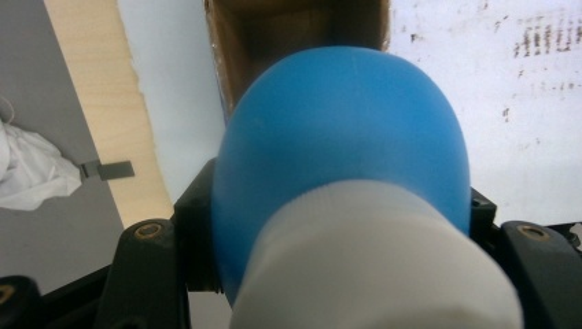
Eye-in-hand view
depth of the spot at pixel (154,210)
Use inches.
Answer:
16 inches
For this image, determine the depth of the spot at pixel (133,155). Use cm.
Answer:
38 centimetres
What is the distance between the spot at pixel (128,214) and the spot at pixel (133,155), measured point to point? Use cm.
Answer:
9 centimetres
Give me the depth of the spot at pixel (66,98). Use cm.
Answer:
101 centimetres
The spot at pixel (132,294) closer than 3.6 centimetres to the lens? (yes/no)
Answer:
no
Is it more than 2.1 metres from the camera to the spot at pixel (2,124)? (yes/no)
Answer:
no
